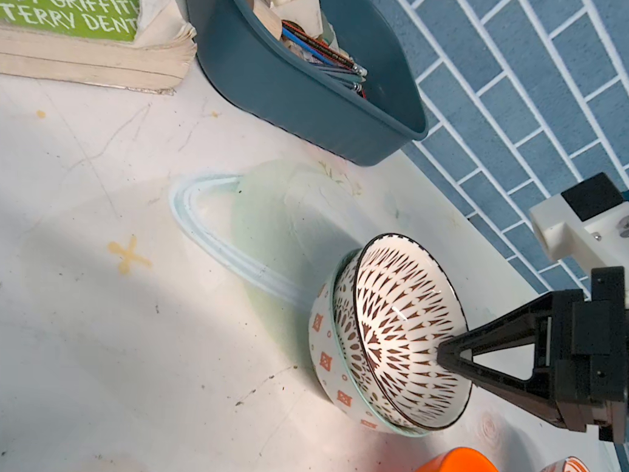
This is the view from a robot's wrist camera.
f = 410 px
camera to the surface at (363, 194) longer than camera to the surface at (137, 329)?
1) No
2) Yes
Answer:
2)
Please estimate how far the green-rimmed bowl near (325, 363) lies from the surface at (152, 389).
1) 3.8 in
2) 7.6 in
Answer:
1)
Along the optical axis, what's the offset from the surface at (167, 461) to the surface at (254, 333)?
1) 0.5 in
2) 2.8 in
3) 0.9 in
4) 1.6 in
Answer:
2)
